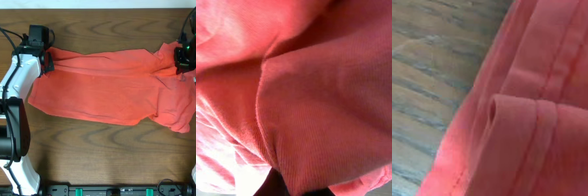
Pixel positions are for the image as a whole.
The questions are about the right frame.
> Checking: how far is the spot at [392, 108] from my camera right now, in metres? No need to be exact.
about 0.16 m
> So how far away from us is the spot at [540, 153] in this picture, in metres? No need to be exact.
about 0.16 m
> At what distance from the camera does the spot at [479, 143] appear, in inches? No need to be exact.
about 6 in
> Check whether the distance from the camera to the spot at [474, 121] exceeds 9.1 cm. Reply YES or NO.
YES
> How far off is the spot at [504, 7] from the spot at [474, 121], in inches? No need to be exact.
about 2 in
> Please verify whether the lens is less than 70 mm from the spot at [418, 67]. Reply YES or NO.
NO
